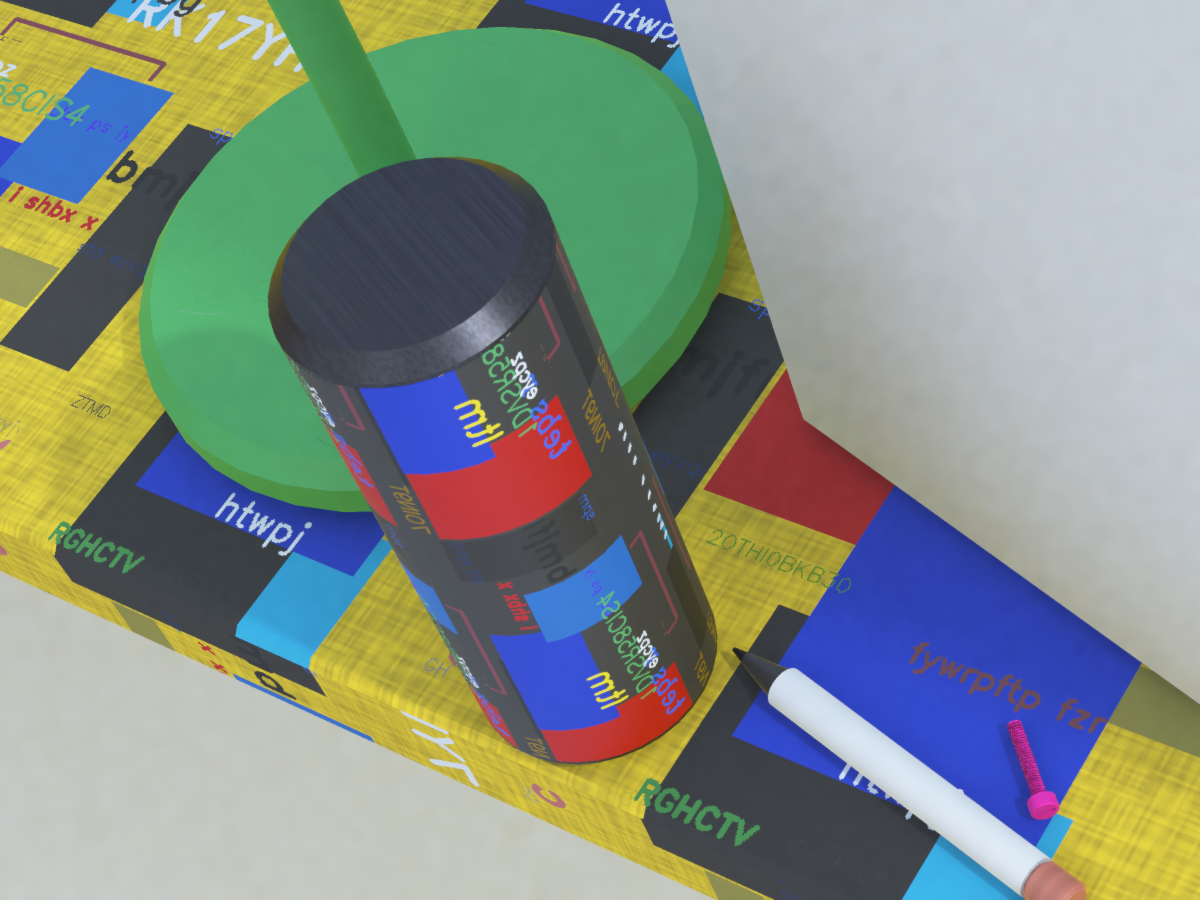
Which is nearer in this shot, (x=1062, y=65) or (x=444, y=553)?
(x=1062, y=65)

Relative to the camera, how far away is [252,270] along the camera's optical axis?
0.644 m

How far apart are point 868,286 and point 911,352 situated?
0.016 m

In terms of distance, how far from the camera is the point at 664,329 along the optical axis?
0.601m

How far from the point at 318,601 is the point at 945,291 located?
18.2 cm

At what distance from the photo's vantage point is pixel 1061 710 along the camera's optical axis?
531 mm

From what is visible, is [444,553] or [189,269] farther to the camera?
[189,269]

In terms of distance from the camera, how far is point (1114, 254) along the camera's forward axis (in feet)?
1.383

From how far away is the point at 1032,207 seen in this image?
43.3 cm

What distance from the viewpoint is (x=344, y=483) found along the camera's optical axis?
599mm

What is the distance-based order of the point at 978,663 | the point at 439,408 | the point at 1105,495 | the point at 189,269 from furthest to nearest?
the point at 189,269 > the point at 978,663 > the point at 1105,495 > the point at 439,408

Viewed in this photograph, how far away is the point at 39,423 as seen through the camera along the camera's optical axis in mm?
657

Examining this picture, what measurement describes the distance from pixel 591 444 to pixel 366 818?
3.380 ft

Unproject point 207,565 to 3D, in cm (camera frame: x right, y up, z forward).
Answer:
(-9.1, -2.7, 61.4)

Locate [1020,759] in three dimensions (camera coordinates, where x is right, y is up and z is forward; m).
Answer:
(0.083, -0.061, 0.522)

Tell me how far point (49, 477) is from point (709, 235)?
0.561 ft

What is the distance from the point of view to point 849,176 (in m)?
0.482
